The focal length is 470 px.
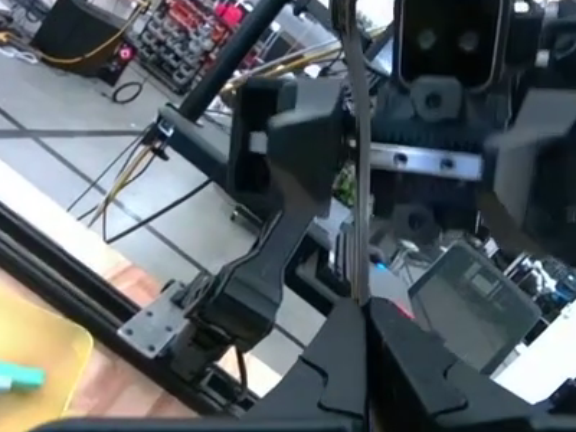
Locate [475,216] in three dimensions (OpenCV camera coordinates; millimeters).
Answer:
(81, 0, 194)

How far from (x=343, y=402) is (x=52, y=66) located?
4717 mm

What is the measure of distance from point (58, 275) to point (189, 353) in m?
0.18

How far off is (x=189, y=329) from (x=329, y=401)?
0.50 metres

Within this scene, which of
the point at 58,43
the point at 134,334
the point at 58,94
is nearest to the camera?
the point at 134,334

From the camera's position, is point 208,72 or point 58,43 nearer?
point 208,72

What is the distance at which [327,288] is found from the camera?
981 mm

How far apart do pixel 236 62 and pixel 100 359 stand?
754 mm

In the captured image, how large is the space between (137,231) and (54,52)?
7.422 ft

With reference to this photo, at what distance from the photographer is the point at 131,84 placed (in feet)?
15.85

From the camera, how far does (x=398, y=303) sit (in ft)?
4.10

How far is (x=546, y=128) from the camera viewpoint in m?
0.15

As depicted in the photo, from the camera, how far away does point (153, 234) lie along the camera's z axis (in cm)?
282.9

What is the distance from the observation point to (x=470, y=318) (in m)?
1.83

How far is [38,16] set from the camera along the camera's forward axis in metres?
4.08

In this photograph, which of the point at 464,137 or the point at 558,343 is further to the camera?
the point at 558,343

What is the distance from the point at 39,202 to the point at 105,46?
4.05m

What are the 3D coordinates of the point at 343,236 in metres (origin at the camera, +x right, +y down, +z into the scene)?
(0.137, 0.052, 1.130)

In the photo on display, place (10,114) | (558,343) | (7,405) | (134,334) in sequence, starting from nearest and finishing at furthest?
(7,405) → (134,334) → (10,114) → (558,343)

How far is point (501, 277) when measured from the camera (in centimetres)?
182.5

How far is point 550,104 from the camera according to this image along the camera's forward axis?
0.16 meters

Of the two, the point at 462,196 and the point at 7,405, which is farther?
the point at 7,405

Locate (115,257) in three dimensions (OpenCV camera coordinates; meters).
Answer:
(-0.245, 0.060, 0.683)
